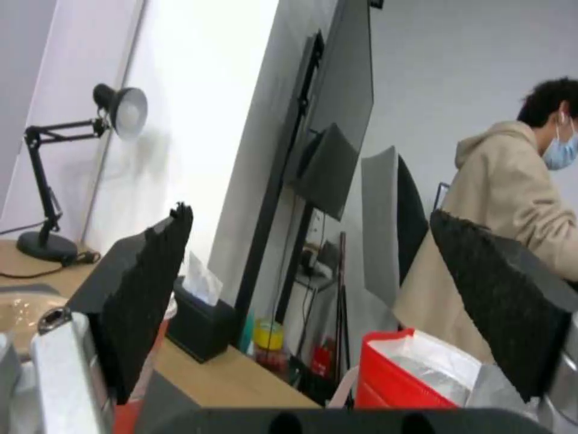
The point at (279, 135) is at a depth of one hundred thirteen centimetres.
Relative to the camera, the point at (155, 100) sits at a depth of ninety-nine centimetres.
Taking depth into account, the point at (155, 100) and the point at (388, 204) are one hundred twenty-one centimetres apart.
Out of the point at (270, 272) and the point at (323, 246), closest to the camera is the point at (270, 272).
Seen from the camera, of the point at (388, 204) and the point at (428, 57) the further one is the point at (428, 57).
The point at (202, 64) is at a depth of ninety-four centimetres.
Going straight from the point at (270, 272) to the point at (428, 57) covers two hundred twenty-eight centimetres.
